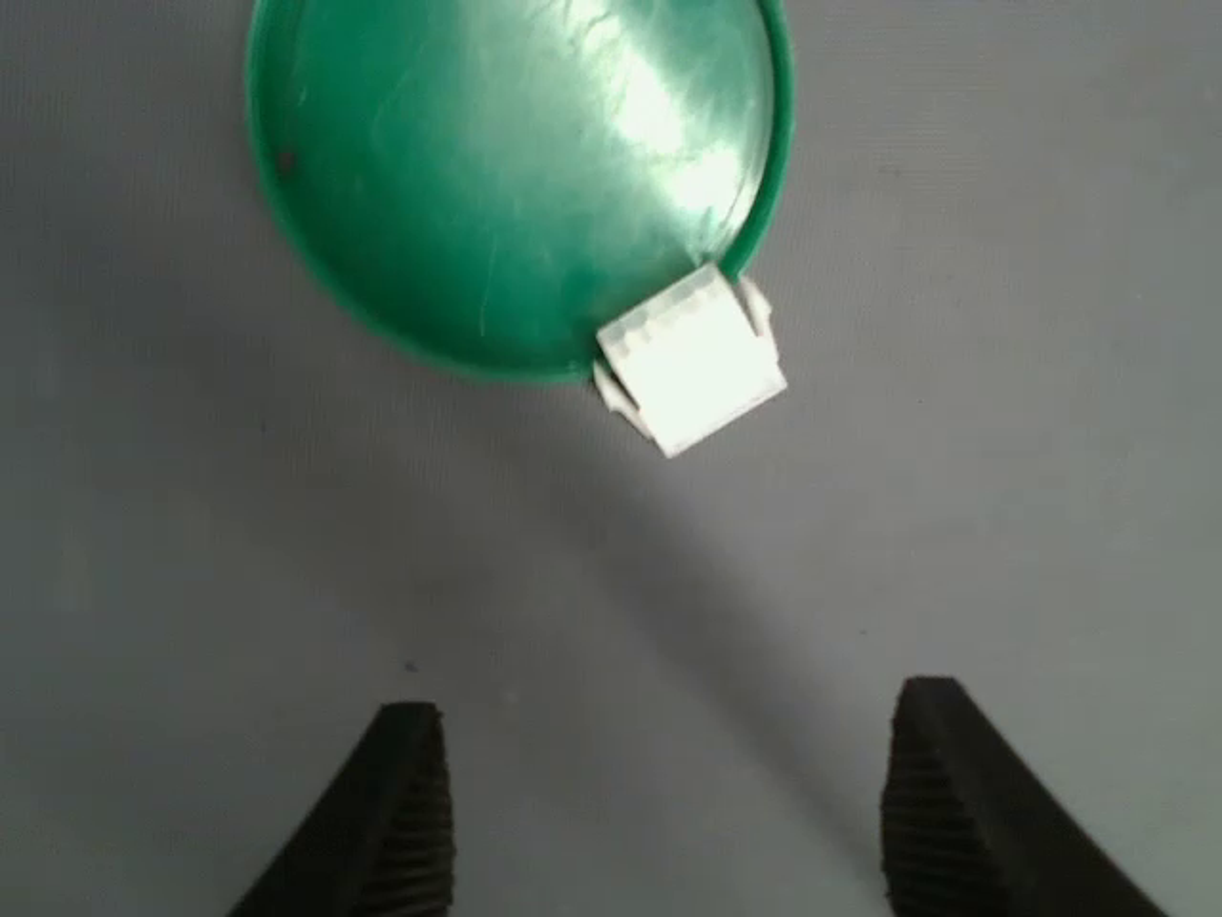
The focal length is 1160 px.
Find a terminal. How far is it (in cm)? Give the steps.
Location: (692, 360)
Edge pixels: (610, 409), (770, 312)
Span in the image = sqrt((770 - 610)^2 + (409 - 312)^2) = 187 px
Real span ≈ 3.0 cm
Distance from the camera = focal length * real span / span in the image = 1160 * 3.0 / 187 = 18.6 cm
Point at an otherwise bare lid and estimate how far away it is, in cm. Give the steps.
Location: (499, 170)
Edge pixels: (264, 189), (779, 189)
Span in the image = 779 - 264 = 515 px
Real span ≈ 8.3 cm
Distance from the camera = focal length * real span / span in the image = 1160 * 8.3 / 515 = 18.7 cm
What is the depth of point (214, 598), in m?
0.206
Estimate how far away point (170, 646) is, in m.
0.207
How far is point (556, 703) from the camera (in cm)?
21.7
